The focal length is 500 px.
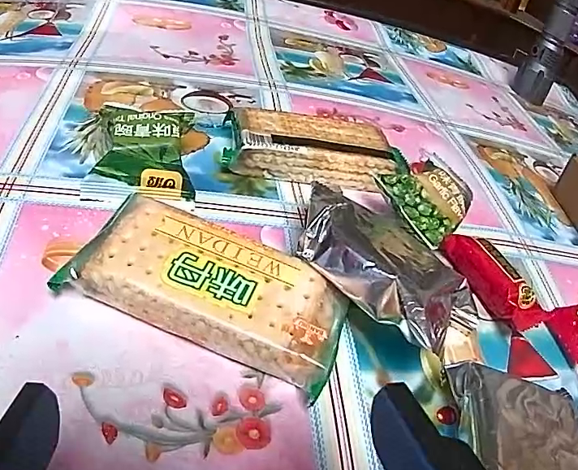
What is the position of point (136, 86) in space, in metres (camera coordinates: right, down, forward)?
(-0.099, -0.099, 0.310)

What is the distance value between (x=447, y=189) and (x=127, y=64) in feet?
0.771

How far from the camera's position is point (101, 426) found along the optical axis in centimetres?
14.3

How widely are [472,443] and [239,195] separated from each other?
0.158 m

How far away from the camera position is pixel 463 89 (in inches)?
18.91

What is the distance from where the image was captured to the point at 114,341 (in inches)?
6.62

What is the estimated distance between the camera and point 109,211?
0.216 m

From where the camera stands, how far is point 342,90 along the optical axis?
382 mm

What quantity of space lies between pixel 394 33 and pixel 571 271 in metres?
0.367

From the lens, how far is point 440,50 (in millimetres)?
557

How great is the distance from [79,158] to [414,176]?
0.173 m

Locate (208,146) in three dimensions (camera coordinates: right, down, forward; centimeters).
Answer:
(-4.5, -5.0, 27.6)

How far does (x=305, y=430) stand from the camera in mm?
162

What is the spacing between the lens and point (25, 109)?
26.2 cm

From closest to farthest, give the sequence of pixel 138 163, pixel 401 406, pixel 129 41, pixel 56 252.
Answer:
pixel 401 406 → pixel 56 252 → pixel 138 163 → pixel 129 41

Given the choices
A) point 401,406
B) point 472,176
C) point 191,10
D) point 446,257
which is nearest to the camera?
point 401,406

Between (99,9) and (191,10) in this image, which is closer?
(99,9)

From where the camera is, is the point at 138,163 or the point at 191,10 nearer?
the point at 138,163

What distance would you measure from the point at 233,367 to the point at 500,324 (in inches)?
5.36

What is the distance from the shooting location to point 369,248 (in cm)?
19.0

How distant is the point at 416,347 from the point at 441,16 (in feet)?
4.363

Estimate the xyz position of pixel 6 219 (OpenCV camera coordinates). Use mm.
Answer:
(-124, -8, 195)

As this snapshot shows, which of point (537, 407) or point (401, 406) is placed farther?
point (537, 407)
